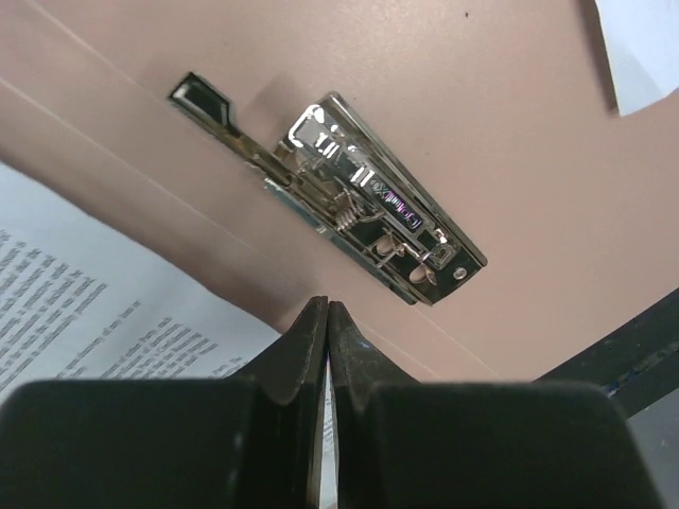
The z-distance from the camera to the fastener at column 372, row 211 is 14.0 cm.
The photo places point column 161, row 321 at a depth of 15.9 cm.
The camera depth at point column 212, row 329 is 16.7 cm.
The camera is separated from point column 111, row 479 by 2.9 cm.
